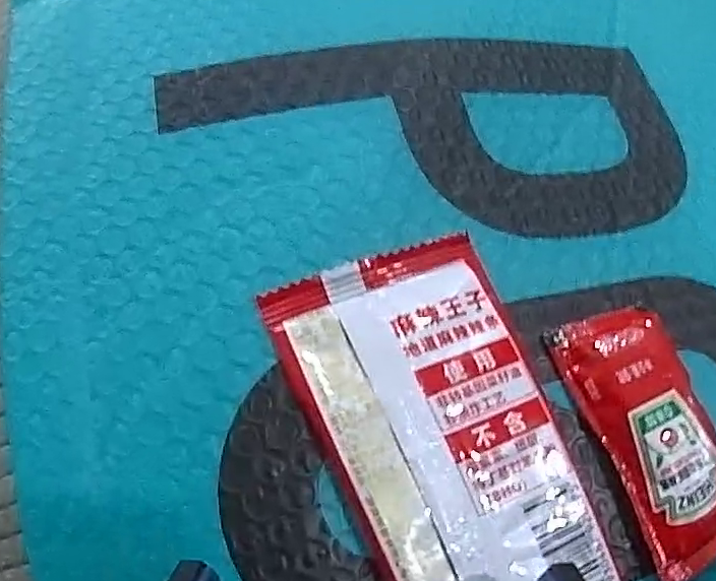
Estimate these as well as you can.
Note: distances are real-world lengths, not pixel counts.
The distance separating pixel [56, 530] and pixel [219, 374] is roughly 5.6 centimeters.
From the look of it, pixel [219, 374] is 14.8 centimeters from the camera.
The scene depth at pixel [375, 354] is 14.9 centimeters.
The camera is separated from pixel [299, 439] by 14.3 centimeters.
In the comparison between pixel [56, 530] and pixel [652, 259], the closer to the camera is pixel [56, 530].
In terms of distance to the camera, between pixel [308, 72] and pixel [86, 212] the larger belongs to pixel [308, 72].
